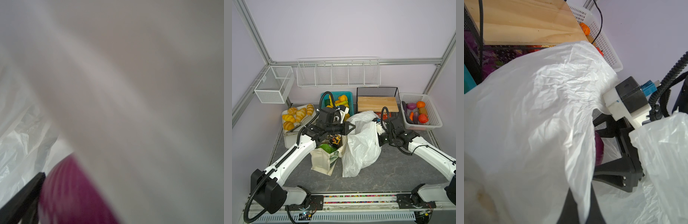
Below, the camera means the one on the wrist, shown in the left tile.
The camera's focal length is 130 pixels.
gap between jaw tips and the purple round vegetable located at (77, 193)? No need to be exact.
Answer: About 21 millimeters.
